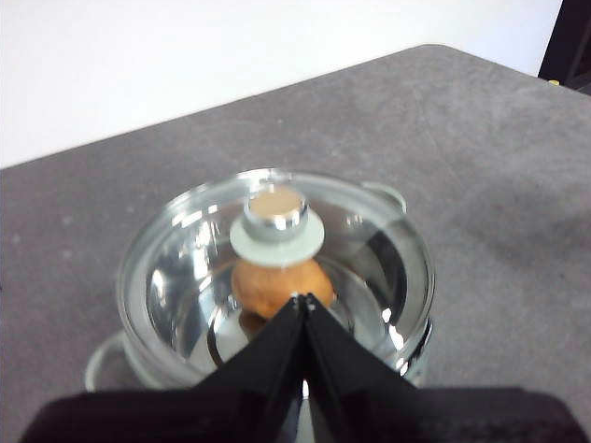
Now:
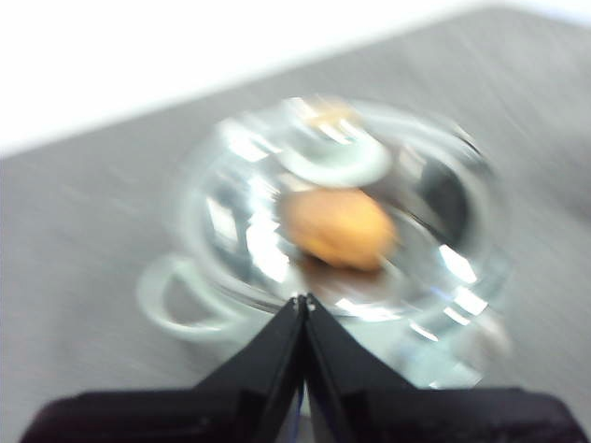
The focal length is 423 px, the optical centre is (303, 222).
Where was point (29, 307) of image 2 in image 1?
out of view
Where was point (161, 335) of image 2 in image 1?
hidden
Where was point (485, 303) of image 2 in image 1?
[410, 376]
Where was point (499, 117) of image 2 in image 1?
[433, 158]
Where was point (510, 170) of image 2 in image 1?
[441, 214]
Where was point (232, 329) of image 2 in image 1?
hidden
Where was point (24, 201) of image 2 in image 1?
out of view
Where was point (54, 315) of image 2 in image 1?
out of view
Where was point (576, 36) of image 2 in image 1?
[504, 76]
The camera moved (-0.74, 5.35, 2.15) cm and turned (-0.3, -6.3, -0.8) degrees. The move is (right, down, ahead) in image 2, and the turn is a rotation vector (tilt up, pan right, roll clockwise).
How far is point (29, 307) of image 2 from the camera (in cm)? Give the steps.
Same point in image 1: out of view, so can't triangulate
Depth by eye: about 43.4 cm
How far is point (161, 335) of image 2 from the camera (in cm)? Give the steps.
Same point in image 1: hidden, so can't triangulate
Depth by eye: about 39.5 cm
